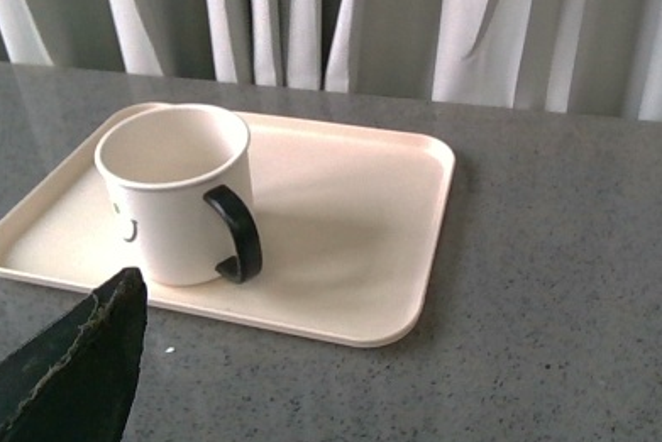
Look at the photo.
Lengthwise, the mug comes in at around 12 centimeters.
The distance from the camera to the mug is 45 centimeters.
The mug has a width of 8 centimeters.
